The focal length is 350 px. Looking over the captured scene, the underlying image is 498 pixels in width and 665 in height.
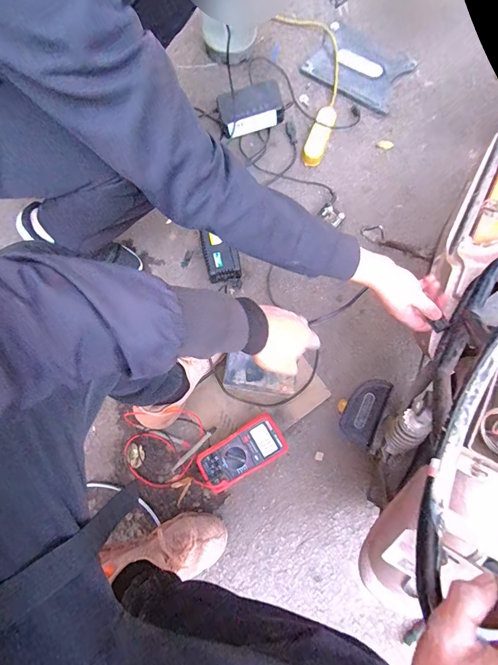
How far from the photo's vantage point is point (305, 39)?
41.07 inches

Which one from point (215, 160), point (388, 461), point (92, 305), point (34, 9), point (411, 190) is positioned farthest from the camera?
point (411, 190)

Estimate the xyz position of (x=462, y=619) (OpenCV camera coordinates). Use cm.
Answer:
(15.4, 20.7, 25.5)

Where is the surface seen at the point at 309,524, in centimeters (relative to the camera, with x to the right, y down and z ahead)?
(13.0, 41.4, 76.1)

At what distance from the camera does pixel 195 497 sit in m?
0.756

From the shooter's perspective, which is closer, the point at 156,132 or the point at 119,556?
the point at 156,132

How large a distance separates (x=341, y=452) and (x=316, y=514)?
5.60 inches

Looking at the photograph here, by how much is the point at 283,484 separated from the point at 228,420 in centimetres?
18.6

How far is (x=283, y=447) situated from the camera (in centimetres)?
74.4

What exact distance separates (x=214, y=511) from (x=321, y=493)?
0.236 meters

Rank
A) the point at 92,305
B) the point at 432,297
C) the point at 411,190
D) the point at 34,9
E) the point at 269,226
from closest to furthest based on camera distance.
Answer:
the point at 92,305 < the point at 34,9 < the point at 269,226 < the point at 432,297 < the point at 411,190

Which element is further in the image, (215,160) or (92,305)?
(215,160)

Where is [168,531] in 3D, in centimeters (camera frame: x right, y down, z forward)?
(-15.7, 38.5, 68.3)

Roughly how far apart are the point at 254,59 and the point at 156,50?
85.1cm

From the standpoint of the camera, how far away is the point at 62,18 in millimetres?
290

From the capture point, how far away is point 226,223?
17.26 inches

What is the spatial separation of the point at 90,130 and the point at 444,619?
52.5 cm

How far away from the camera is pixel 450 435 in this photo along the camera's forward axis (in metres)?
0.359

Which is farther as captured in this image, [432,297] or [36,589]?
[432,297]

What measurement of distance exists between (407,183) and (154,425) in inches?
35.83

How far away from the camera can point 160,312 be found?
29.8 centimetres

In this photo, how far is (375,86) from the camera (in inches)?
39.57

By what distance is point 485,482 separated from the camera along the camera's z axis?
419 millimetres
